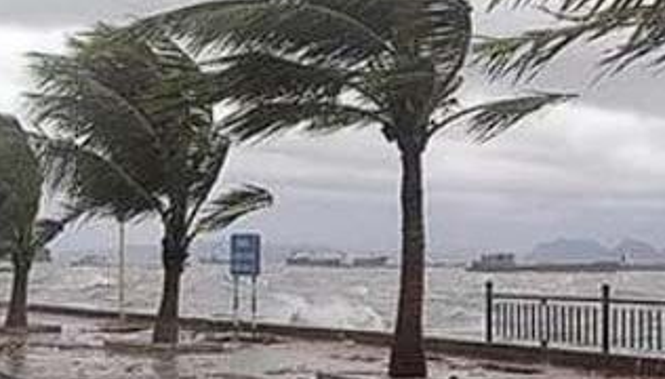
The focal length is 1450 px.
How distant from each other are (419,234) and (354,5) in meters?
2.80

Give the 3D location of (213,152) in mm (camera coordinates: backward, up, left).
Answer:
(-25908, 654, 2102)

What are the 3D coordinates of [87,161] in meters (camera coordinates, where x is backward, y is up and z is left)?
(-26.14, 0.51, 4.35)

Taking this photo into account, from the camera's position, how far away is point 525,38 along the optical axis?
7842 mm

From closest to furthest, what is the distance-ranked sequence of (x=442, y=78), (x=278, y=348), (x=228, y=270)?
1. (x=442, y=78)
2. (x=278, y=348)
3. (x=228, y=270)

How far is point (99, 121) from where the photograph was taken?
2563 cm

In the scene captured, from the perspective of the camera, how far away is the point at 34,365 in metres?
20.9

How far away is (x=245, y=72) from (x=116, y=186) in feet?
32.3

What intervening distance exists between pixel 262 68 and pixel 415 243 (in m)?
2.70

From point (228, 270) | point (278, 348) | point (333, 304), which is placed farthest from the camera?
point (333, 304)

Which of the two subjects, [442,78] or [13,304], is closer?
[442,78]

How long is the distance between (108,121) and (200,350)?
14.7 ft

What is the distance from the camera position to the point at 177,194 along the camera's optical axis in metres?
26.0

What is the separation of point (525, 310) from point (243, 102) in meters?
8.22

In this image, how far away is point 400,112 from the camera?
16795mm

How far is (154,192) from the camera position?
26.0 metres

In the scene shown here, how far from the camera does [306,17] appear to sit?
16272 millimetres

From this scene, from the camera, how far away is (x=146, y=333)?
1166 inches

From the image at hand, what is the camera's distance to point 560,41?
7686 millimetres

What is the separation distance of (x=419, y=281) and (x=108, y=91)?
402 inches

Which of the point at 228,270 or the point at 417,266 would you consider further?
the point at 228,270

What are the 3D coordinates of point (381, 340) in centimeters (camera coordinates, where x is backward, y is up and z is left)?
(-2593, -270, -89)
